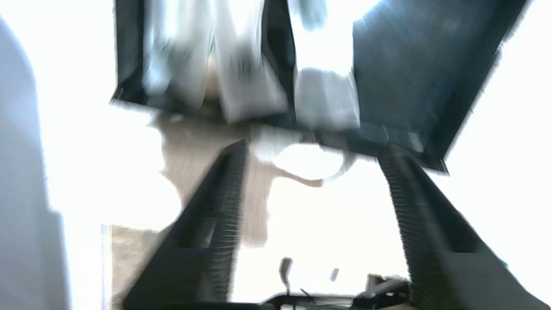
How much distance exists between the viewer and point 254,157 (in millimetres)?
254

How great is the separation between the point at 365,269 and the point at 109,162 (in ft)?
0.780

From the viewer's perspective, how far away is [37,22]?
22.2 cm

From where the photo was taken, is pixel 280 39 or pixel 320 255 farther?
pixel 320 255

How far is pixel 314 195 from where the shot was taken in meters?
0.265

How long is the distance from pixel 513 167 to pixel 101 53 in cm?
32.3

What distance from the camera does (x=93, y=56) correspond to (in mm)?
229

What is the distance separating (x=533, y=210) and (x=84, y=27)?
0.379 metres

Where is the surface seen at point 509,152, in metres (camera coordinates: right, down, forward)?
(0.186, -0.002, 0.247)

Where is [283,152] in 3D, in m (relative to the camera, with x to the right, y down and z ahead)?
(0.006, -0.002, 0.252)

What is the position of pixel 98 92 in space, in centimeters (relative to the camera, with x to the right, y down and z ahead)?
(-12.7, -4.5, 23.8)

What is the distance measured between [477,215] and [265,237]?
0.186 meters

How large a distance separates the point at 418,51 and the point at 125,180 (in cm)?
23.7

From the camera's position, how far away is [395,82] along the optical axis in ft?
0.713

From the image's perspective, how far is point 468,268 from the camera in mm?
70

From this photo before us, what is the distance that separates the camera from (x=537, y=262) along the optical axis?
28.4 centimetres

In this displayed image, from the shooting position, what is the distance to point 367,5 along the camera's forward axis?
0.200 metres

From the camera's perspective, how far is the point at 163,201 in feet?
0.886

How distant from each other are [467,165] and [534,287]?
0.153 m
